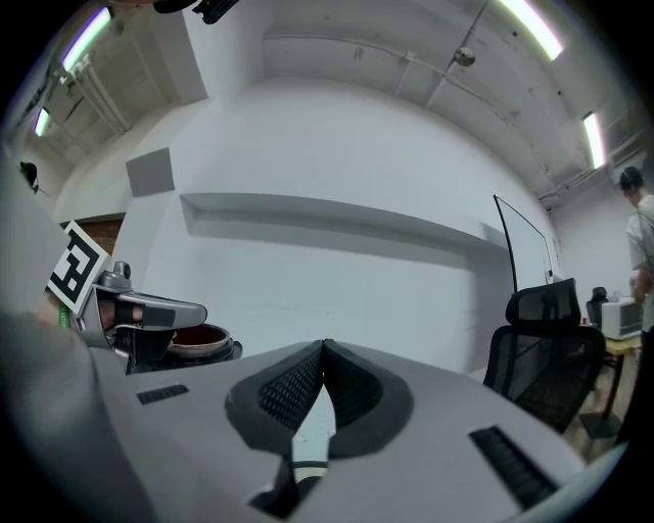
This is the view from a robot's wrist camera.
Q: Is the surface at [224, 152] further away from the camera than the pot at pixel [196, 339]? Return a boolean.
A: True
Q: How far back from the lens is the surface at [344, 300]?
A: 0.648 metres
Q: Does the surface at [264, 360] appear deeper in the image than the surface at [312, 305]? Return a boolean.
A: False
